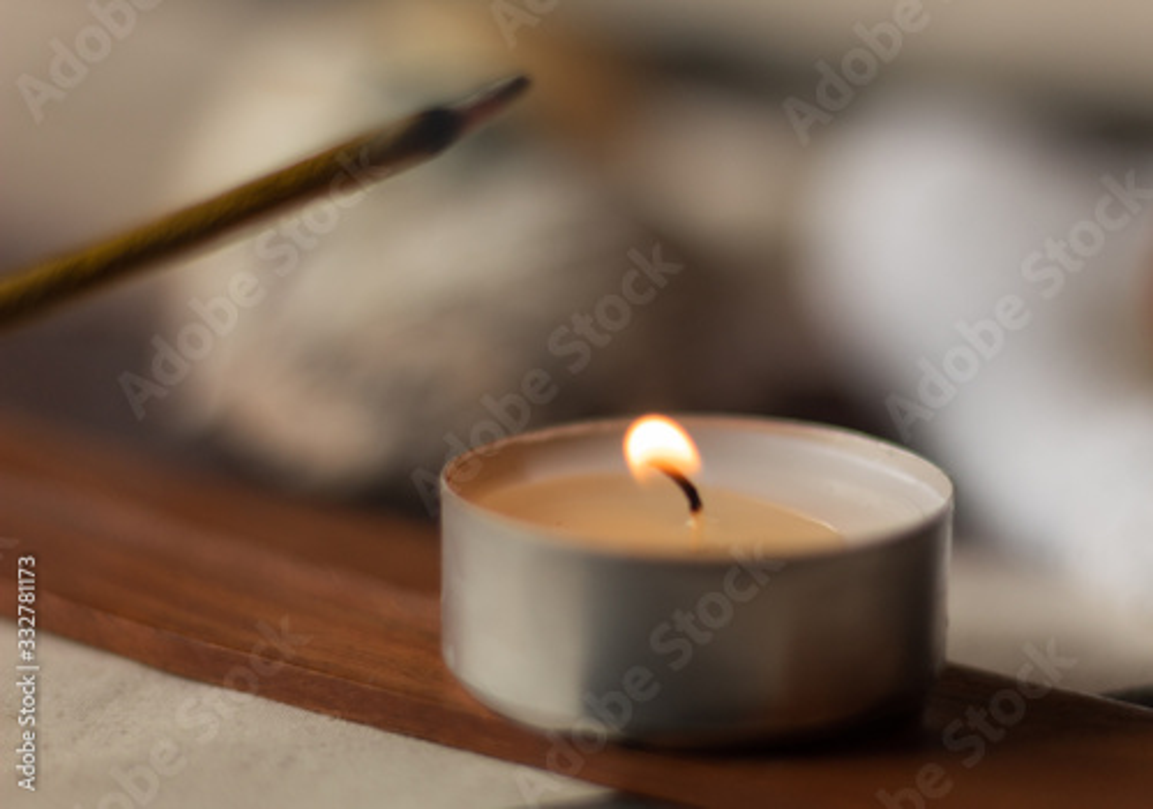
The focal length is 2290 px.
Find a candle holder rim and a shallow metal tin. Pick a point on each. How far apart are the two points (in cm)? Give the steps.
Candle holder rim: at (699, 556), depth: about 16.6 cm
Shallow metal tin: at (702, 607), depth: about 16.7 cm
Difference in the image plane: about 0.4 cm
Depth difference = 16.7 - 16.6 = 0.1 cm
Total distance = sqrt(difference in the image plane^2 + depth difference^2) = sqrt(0.4^2 + 0.1^2) = 0.4 cm
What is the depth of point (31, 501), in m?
0.233
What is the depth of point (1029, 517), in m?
0.249
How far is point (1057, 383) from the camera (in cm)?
24.8
